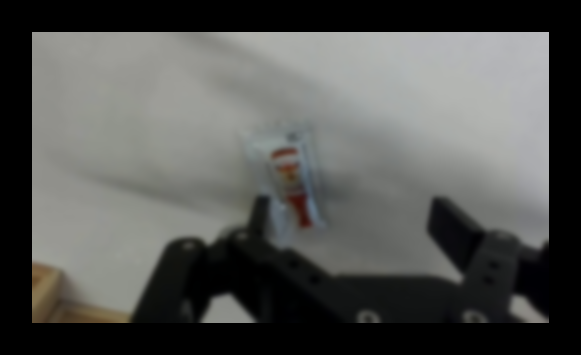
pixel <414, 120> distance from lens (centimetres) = 16.3
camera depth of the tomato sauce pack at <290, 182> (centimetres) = 18.2
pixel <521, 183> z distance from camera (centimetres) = 19.1
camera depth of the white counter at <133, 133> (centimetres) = 16.2
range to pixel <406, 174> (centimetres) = 18.5
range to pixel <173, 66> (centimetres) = 14.3
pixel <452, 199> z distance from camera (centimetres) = 19.8
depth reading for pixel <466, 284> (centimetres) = 8.2
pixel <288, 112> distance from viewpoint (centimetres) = 15.9
